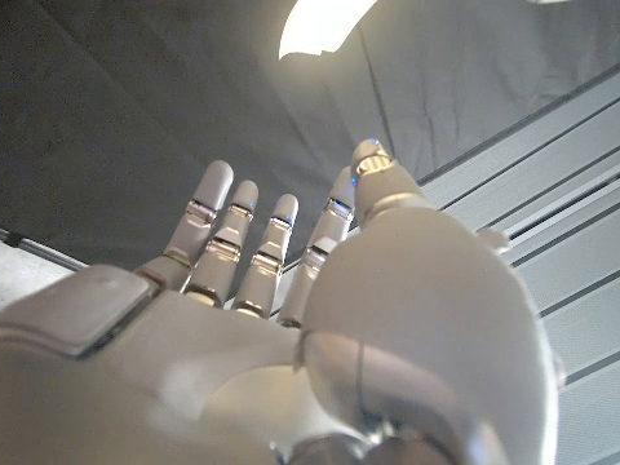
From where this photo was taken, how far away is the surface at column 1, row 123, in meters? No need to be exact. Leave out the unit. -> 0.41
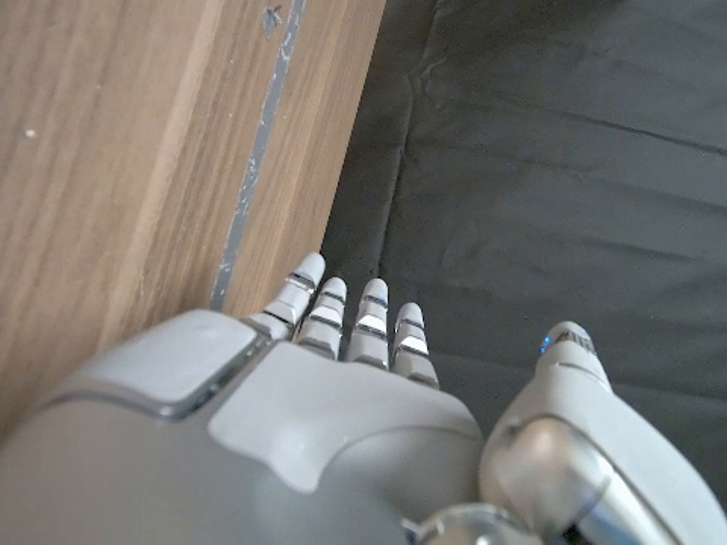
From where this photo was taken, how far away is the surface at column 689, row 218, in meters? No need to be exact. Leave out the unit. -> 0.46
